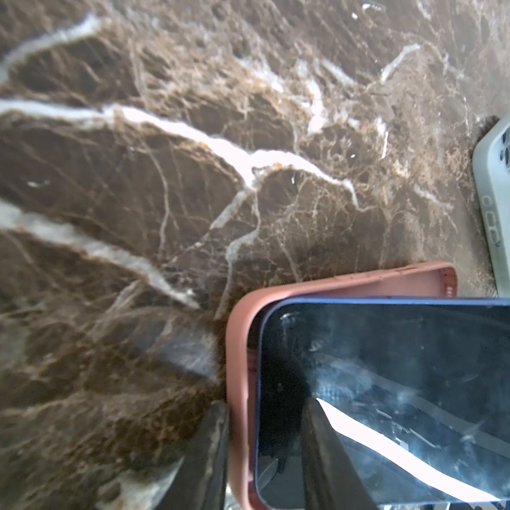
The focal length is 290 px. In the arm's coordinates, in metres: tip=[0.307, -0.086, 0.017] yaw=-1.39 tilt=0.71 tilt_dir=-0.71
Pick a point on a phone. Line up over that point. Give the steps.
Phone: at (434, 398)
Going straight down, the gripper lands at: (261, 419)
Gap right in the image ≈ 0.053 m
Gap up in the image ≈ 0.003 m
Image right, in the arm's axes = (cos(yaw), sin(yaw)) = (cos(-1.39), sin(-1.39)) = (0.180, -0.984)
Image up, in the arm's axes = (-sin(yaw), cos(yaw)) = (0.984, 0.180)
Move = gap right × image right + gap up × image up = 0.053 × (0.180, -0.984) + 0.003 × (0.984, 0.180) = (0.012, -0.052) m
Goal = tip + move = (0.307, -0.086) + (0.012, -0.052) = (0.319, -0.138) m
Distance to move = √(0.012² + (-0.052)²) = 0.053 m
Lined up before the move (within 0.02 m)? 0.053 ≥ 0.02, so no
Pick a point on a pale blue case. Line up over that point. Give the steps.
Pale blue case: at (507, 199)
Going straight down, the gripper lands at: (261, 419)
Gap right in the image ≈ 0.240 m
Gap up in the image ≈ 0.086 m
Image right, in the arm's axes = (cos(yaw), sin(yaw)) = (cos(-1.39), sin(-1.39)) = (0.180, -0.984)
Image up, in the arm's axes = (-sin(yaw), cos(yaw)) = (0.984, 0.180)
Move = gap right × image right + gap up × image up = 0.240 × (0.180, -0.984) + 0.086 × (0.984, 0.180) = (0.128, -0.221) m
Goal = tip + move = (0.307, -0.086) + (0.128, -0.221) = (0.435, -0.307) m
Distance to move = √(0.128² + (-0.221)²) = 0.255 m
Lined up before the move (within 0.02 m)? 0.255 ≥ 0.02, so no
